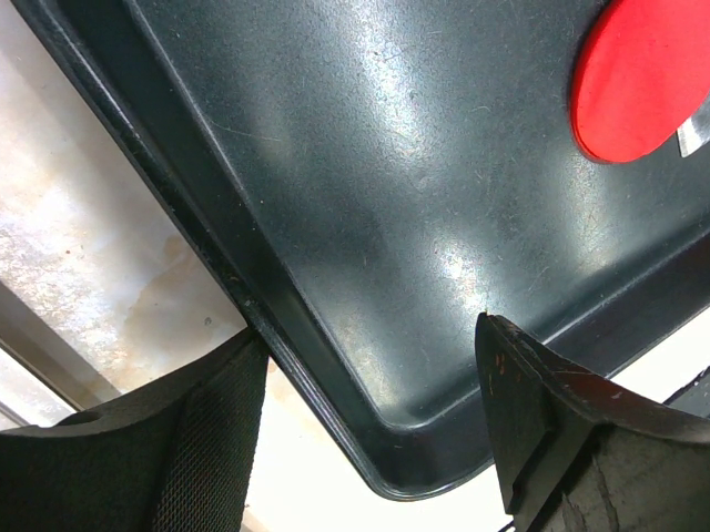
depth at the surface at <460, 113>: 146 millimeters
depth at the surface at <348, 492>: 212 millimeters
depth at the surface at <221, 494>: 99 millimeters
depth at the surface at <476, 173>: 159 millimeters
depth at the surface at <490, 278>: 185 millimeters
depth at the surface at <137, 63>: 104 millimeters
